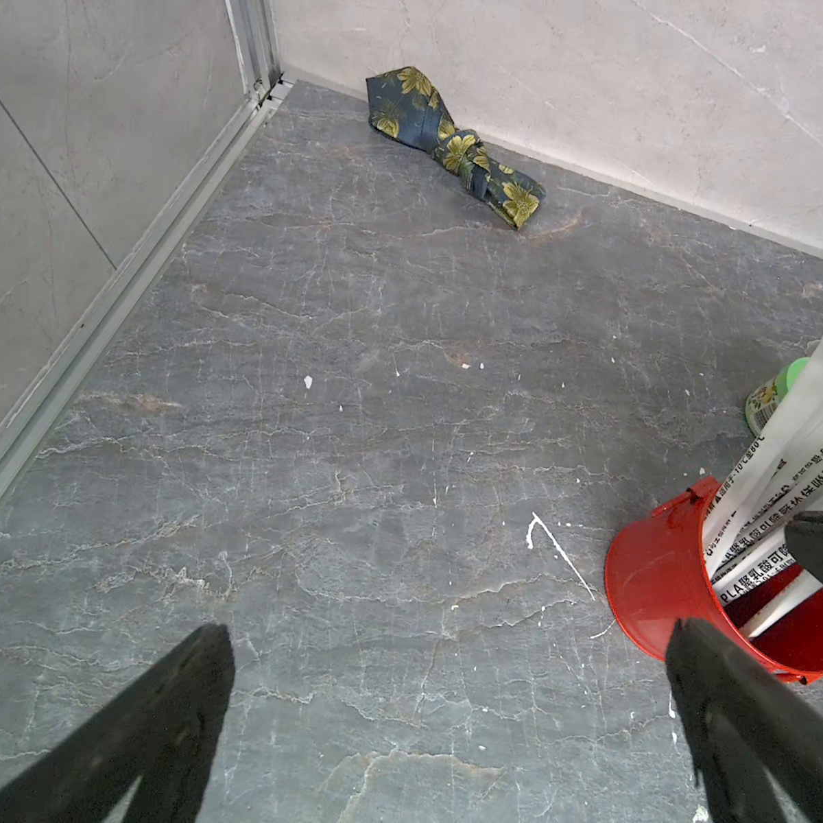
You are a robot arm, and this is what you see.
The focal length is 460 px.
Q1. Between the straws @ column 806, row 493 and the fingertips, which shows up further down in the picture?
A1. the fingertips

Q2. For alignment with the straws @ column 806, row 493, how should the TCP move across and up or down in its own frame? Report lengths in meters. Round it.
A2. right: 0.16 meters and down: 0.05 meters

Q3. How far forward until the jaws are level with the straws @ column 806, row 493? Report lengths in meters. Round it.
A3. 0.11 meters

